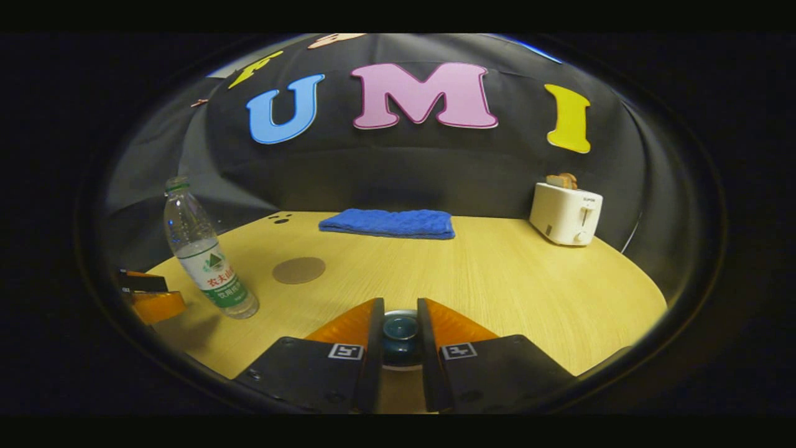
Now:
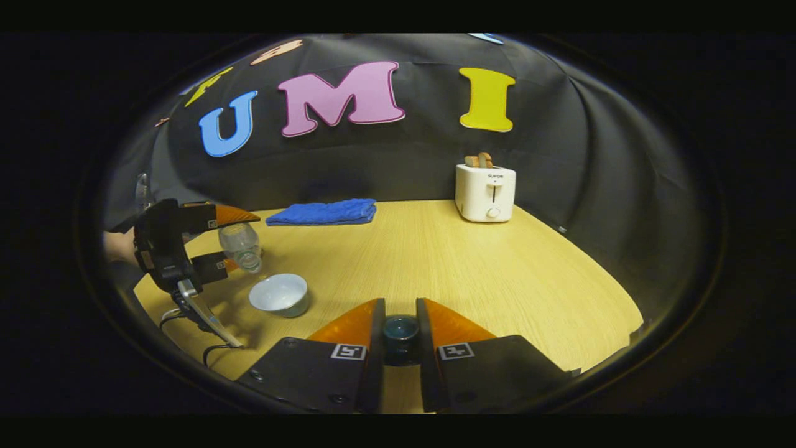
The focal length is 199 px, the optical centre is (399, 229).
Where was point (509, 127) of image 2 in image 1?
[587, 149]
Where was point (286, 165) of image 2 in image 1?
[352, 161]
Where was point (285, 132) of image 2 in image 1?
[357, 123]
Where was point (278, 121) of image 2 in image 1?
[349, 110]
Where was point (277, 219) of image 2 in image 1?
[335, 224]
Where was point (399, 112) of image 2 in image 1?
[492, 119]
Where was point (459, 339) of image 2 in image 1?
on the gripper
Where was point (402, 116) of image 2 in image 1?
[494, 123]
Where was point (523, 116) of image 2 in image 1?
[596, 139]
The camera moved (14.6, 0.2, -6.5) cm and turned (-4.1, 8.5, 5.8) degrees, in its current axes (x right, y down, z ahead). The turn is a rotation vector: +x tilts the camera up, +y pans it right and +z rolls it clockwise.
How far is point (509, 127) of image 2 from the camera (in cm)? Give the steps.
Same point in image 1: (587, 149)
Lens distortion: too large to triangulate
Depth by eye ≈ 49.8 cm
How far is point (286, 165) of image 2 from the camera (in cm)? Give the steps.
Same point in image 1: (352, 161)
Lens distortion: too large to triangulate
Depth by eye ≈ 58.0 cm
